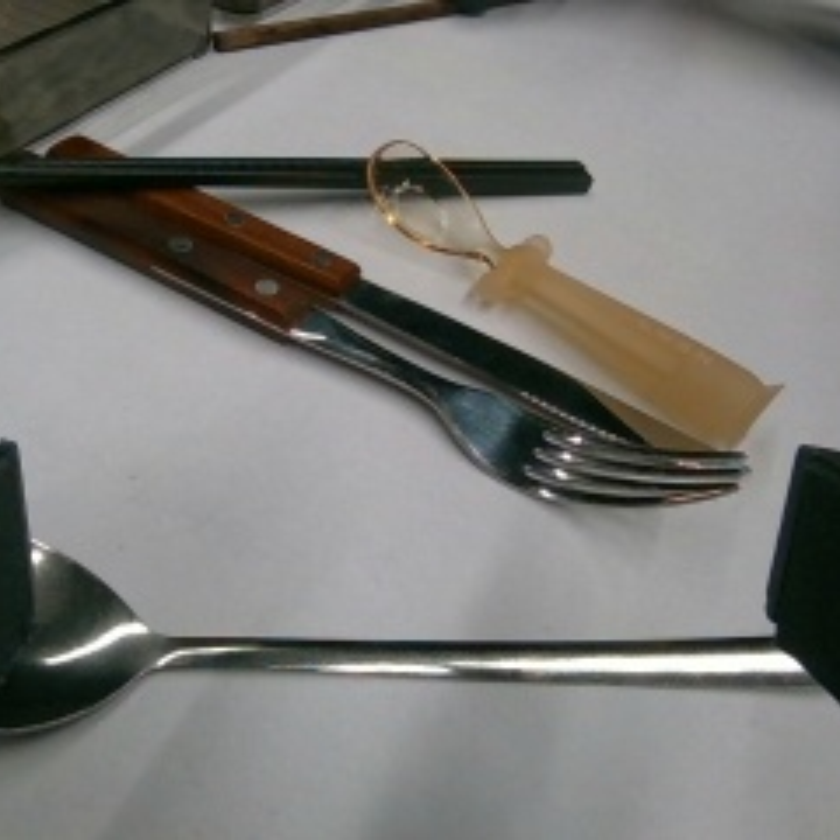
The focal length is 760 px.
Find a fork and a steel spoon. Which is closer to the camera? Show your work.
Fork: at (561, 463), depth ≈ 17.3 cm
Steel spoon: at (92, 649), depth ≈ 13.1 cm
Depths: 13.1 < 17.3
Closer: steel spoon
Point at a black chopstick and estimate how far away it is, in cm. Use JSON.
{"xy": [134, 173], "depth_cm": 20.9}
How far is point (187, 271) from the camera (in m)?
0.195
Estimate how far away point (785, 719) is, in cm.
14.4
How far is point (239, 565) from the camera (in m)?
0.150
